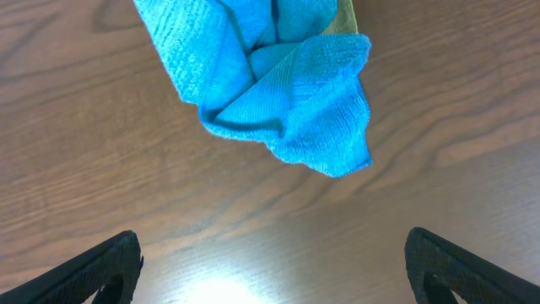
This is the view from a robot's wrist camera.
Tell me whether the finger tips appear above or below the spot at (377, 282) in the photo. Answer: above
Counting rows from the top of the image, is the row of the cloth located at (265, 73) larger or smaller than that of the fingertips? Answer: smaller
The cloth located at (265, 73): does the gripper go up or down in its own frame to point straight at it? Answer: up
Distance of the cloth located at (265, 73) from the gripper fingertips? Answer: 148 mm
